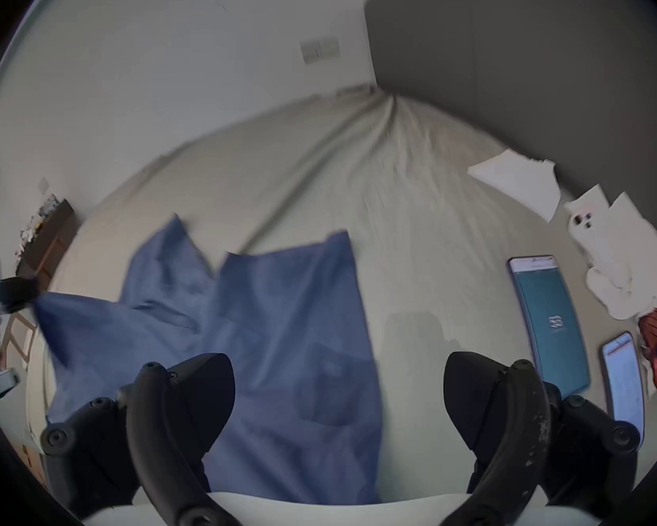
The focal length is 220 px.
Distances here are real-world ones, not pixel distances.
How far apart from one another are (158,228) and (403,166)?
0.522 meters

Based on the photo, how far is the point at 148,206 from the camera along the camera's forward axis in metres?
0.520

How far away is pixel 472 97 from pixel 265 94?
0.936 m

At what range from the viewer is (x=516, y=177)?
25.6 cm

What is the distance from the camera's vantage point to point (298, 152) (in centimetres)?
44.8

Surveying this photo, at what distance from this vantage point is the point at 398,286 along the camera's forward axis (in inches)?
8.37

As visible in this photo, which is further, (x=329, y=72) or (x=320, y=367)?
(x=329, y=72)

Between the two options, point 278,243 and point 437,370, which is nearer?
point 437,370

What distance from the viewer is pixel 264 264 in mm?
270

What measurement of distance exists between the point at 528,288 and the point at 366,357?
0.583 ft

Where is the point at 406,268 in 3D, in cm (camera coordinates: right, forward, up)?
(8.0, 22.2, -0.6)

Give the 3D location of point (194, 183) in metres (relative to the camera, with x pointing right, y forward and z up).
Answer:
(-0.361, 0.506, 0.204)

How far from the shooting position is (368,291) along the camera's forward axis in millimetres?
218

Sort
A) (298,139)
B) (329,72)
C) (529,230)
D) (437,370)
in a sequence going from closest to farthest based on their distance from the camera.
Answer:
(437,370) < (529,230) < (298,139) < (329,72)

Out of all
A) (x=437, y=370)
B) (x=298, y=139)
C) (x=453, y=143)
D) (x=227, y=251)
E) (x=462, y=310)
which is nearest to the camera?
(x=437, y=370)

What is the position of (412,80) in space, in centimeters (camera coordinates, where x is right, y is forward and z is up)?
(26.7, 53.6, 59.7)

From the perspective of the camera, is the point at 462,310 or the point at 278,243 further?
the point at 278,243

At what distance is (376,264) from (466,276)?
0.315 ft

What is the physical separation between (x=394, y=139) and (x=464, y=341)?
15.85 inches

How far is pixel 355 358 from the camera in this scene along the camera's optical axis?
0.595ft

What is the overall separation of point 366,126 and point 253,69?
2.562 feet

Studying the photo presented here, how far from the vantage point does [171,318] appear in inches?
9.86

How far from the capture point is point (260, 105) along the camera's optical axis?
90.1 cm
